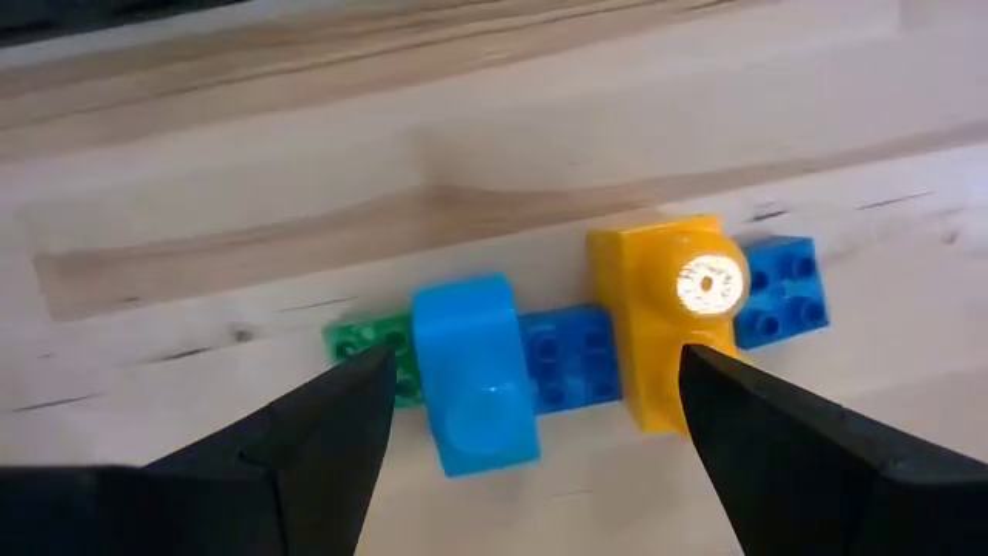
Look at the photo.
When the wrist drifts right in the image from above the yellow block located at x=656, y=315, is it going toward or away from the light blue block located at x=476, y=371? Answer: Away from.
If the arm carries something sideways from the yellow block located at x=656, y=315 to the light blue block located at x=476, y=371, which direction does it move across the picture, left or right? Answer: Left.
